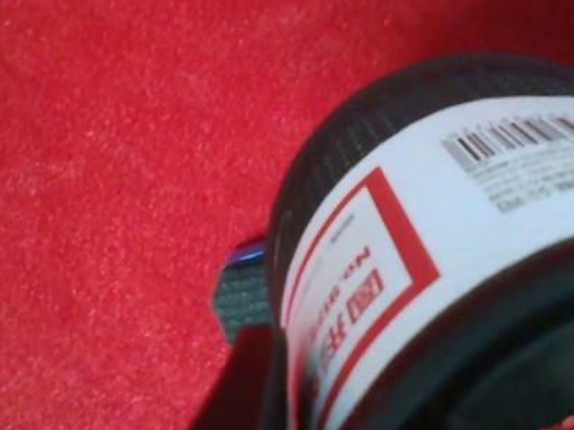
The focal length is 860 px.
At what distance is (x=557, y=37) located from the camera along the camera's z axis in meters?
0.226

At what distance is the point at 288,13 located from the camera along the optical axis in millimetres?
226

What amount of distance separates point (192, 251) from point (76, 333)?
0.042 meters

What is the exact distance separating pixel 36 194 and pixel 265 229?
0.065m

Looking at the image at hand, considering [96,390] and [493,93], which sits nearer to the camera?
[493,93]

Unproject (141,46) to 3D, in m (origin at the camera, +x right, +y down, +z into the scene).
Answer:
(-0.039, -0.045, 0.229)

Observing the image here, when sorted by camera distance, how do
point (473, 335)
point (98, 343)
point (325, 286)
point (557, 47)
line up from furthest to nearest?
point (98, 343) > point (557, 47) > point (325, 286) > point (473, 335)

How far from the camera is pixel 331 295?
10.3cm

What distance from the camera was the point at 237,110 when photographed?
233mm

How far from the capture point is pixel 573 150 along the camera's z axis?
0.316ft

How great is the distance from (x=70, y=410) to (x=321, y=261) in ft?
0.552

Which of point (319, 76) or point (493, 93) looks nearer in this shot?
point (493, 93)

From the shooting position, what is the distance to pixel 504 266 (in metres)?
0.082

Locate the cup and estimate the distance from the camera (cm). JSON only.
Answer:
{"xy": [484, 194], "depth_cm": 9.4}

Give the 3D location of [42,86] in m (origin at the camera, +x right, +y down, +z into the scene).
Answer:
(-0.067, -0.035, 0.233)

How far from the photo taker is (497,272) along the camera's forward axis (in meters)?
0.082

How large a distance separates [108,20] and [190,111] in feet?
0.106

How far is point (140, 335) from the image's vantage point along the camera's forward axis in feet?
0.821
